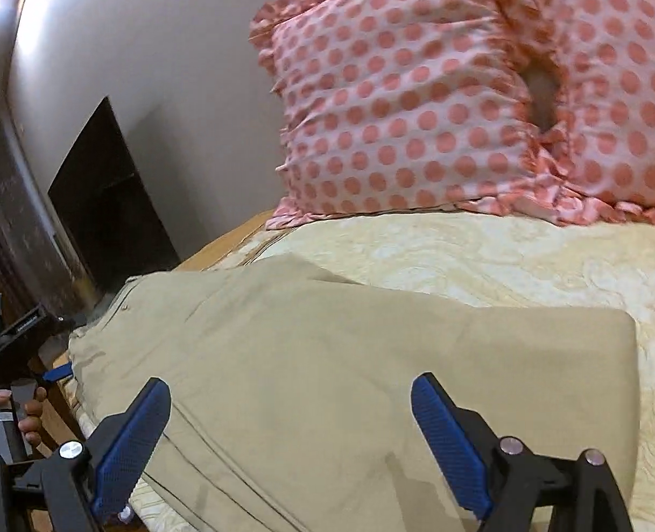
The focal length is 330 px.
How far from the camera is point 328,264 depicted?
38.7cm

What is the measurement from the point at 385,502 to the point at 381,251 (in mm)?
279

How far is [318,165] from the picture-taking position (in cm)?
52.0

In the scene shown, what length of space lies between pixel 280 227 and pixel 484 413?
1.648 ft

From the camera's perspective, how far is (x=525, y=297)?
0.726 feet

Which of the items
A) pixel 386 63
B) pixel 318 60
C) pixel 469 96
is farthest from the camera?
pixel 318 60

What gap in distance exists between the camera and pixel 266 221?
2.150 feet

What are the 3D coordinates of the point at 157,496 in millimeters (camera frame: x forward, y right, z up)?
(155, -106, -148)

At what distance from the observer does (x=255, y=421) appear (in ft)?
0.655

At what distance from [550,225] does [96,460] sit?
40.1cm

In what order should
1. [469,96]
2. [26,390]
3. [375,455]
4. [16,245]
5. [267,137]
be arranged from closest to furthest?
1. [375,455]
2. [26,390]
3. [469,96]
4. [267,137]
5. [16,245]

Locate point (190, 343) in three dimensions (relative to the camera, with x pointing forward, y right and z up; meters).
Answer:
(0.306, -0.136, -0.077)

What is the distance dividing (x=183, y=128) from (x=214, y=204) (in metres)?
0.251

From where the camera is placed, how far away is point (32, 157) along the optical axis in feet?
5.451

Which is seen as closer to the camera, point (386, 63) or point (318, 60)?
point (386, 63)

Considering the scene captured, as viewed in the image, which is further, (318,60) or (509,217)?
(318,60)

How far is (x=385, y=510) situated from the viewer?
12.0 cm

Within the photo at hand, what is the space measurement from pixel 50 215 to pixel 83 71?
1657mm

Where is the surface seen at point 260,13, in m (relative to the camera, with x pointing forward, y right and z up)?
(0.529, -0.119, 0.525)

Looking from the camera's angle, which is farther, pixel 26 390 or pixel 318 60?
pixel 318 60

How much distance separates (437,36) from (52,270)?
2.935m

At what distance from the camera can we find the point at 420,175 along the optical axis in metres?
0.426

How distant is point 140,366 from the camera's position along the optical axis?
293 mm
